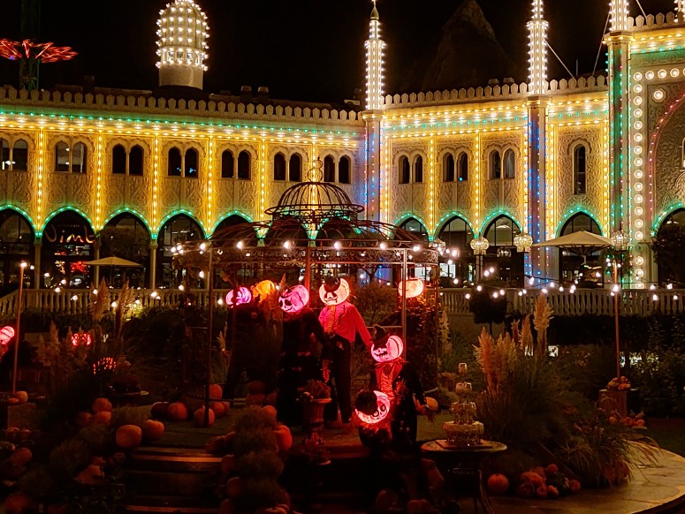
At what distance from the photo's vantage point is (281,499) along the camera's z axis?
9.19 m

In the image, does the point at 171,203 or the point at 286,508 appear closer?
the point at 286,508

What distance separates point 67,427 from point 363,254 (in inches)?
148

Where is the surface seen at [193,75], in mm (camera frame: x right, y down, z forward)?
(-6828, -8383, 48167)

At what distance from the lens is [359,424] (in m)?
11.2

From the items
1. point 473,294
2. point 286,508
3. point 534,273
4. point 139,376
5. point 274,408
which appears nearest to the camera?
point 286,508

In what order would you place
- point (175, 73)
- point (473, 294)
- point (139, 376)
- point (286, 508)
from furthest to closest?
1. point (175, 73)
2. point (473, 294)
3. point (139, 376)
4. point (286, 508)

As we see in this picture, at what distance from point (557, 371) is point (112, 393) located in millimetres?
5131

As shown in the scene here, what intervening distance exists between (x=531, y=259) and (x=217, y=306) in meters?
18.8

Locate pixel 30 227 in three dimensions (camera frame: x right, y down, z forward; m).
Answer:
(-10.75, -1.04, 37.05)

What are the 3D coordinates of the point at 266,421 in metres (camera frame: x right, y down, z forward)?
(-0.71, 1.56, 9.91)

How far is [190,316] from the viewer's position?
13156mm

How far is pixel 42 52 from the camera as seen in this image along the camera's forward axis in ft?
142

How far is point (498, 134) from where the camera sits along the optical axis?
118 ft

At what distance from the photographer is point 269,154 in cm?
3829

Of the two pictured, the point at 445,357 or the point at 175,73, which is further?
the point at 175,73

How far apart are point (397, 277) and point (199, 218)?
53.1ft

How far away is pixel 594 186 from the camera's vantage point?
34.0 m

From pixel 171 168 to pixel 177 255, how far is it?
2487cm

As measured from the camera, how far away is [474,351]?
14.8 m

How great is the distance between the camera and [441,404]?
1363 cm

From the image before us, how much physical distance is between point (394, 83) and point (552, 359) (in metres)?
43.7

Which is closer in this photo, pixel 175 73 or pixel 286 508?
pixel 286 508
